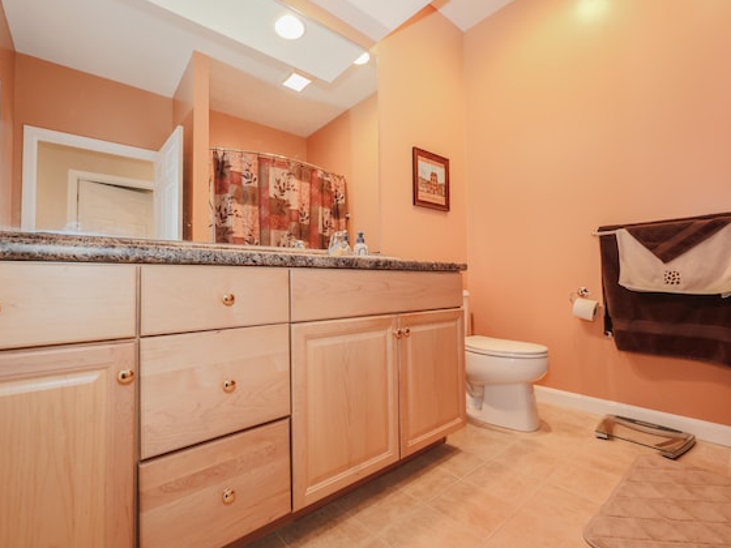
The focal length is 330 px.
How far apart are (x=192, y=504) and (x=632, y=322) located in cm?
206

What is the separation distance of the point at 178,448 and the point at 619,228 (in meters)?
2.15

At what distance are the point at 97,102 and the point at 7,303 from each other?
883mm

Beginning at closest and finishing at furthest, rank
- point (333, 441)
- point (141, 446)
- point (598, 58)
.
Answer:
point (141, 446) → point (333, 441) → point (598, 58)

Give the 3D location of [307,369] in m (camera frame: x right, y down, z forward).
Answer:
(-0.17, 0.28, 0.96)

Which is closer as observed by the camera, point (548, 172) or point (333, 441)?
point (333, 441)

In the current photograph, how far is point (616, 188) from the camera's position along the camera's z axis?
6.05ft

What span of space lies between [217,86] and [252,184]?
424mm

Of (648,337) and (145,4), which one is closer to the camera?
(145,4)

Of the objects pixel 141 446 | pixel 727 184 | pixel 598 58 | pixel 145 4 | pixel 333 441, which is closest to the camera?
pixel 141 446

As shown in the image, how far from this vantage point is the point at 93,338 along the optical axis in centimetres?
65

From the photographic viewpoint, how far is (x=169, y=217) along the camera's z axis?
1.23 m

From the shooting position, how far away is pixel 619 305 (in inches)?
70.3

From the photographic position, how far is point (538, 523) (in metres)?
1.08

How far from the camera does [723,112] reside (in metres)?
1.54

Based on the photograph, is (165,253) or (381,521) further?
(381,521)

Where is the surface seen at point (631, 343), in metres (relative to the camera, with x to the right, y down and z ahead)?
(1.38, 0.36, 1.75)

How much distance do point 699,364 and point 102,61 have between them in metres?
2.80

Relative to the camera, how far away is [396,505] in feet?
3.85

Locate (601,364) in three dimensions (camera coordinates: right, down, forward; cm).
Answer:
(133, 51, 190)

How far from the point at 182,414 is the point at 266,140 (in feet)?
4.06

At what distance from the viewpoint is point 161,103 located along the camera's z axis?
1229 mm

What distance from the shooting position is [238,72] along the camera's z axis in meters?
1.47
